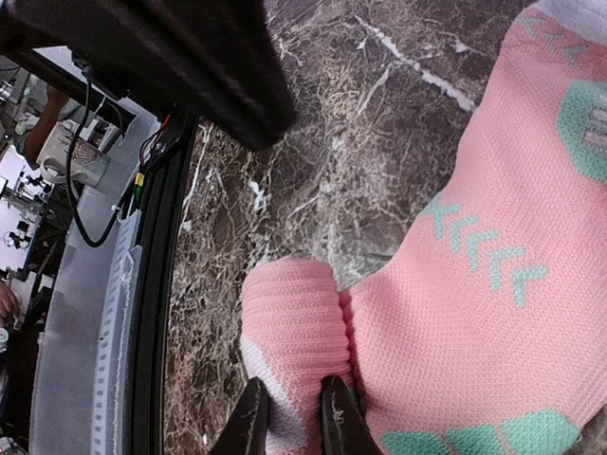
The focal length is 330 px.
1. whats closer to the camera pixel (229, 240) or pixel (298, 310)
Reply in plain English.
Looking at pixel (229, 240) and pixel (298, 310), what sits nearer the lens is pixel (298, 310).
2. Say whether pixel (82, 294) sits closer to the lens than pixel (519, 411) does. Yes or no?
no
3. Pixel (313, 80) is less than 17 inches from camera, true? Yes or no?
yes
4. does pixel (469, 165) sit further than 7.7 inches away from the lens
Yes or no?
no
